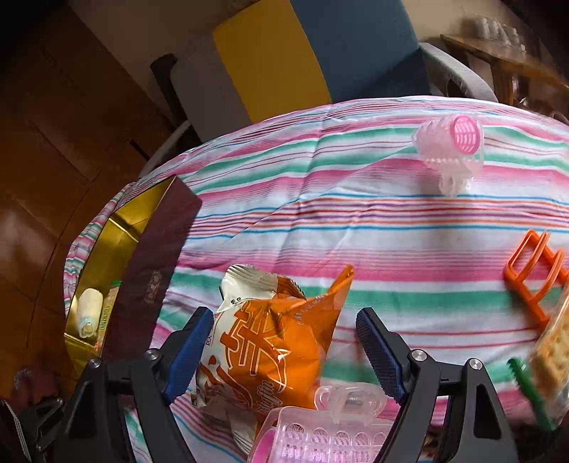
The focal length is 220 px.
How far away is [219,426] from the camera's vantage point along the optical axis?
0.365 feet

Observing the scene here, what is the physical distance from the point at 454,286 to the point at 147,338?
264mm

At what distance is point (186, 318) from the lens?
0.178 metres

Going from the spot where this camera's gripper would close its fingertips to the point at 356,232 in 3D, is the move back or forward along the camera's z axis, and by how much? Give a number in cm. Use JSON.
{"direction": "forward", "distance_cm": 2.2}

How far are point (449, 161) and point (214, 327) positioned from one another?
179 millimetres

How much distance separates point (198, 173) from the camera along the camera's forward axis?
32.7 centimetres

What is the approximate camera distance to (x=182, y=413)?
126 mm

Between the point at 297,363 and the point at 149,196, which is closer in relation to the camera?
the point at 297,363

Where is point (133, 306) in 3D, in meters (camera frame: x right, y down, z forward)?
(-0.145, 0.054, 0.170)

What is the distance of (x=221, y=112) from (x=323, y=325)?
108.2cm

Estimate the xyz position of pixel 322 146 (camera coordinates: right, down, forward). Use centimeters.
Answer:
(4.2, -11.4, 22.1)

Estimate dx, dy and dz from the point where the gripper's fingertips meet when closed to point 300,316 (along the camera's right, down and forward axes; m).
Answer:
(0.006, -0.006, -0.032)

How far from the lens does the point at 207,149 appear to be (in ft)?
1.235

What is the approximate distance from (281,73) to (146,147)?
1.108 metres

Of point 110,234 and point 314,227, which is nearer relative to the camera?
point 314,227

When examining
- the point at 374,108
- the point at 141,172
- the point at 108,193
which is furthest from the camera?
the point at 108,193

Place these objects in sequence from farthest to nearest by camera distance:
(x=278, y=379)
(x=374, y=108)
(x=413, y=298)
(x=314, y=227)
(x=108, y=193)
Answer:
(x=108, y=193) → (x=374, y=108) → (x=314, y=227) → (x=413, y=298) → (x=278, y=379)

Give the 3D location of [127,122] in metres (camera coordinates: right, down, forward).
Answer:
(-1.073, -0.878, 1.017)

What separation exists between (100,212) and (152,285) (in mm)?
770

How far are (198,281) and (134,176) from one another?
1.427 meters

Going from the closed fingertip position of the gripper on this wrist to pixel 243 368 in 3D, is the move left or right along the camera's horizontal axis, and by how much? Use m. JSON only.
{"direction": "left", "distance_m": 0.019}

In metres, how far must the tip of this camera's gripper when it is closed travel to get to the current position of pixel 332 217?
0.081

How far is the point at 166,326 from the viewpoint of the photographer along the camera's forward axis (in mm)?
184

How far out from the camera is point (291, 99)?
0.717 m

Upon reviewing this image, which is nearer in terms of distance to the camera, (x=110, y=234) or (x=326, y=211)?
(x=326, y=211)

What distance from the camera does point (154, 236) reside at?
20.1cm

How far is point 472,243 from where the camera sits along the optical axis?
0.105 m
